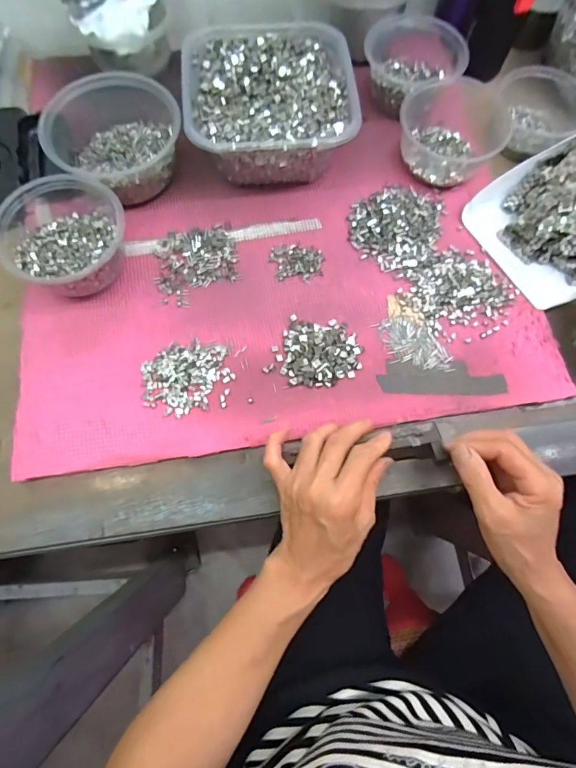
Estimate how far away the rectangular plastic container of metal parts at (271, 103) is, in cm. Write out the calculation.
Endpoints: (181, 101), (359, 101)
Physical size ~ 19.4 cm
Size in pixels = 359 - 181 = 178 px
Focal length ~ 420 px
Distance from the camera = focal length * physical size / size in pixels = 420 * 19.4 / 178 = 45.8 cm
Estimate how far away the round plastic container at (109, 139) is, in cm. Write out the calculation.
Endpoints: (37, 131), (180, 131)
Physical size ~ 14.9 cm
Size in pixels = 180 - 37 = 143 px
Distance from the camera = focal length * physical size / size in pixels = 420 * 14.9 / 143 = 43.8 cm
